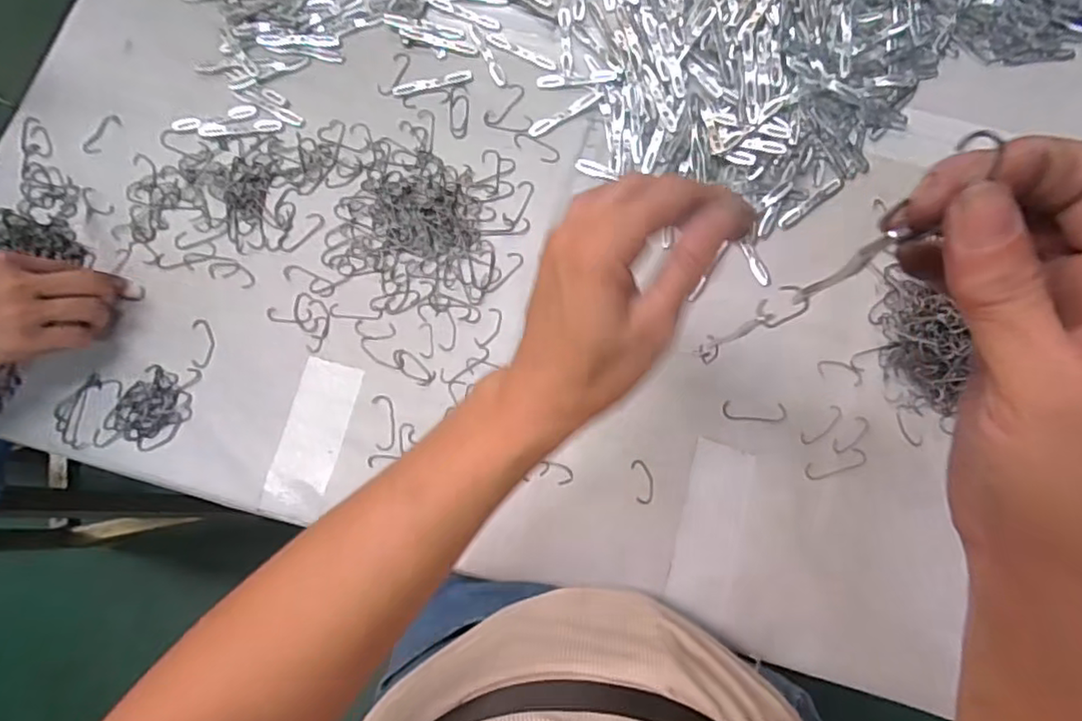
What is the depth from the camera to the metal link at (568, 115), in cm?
53.6
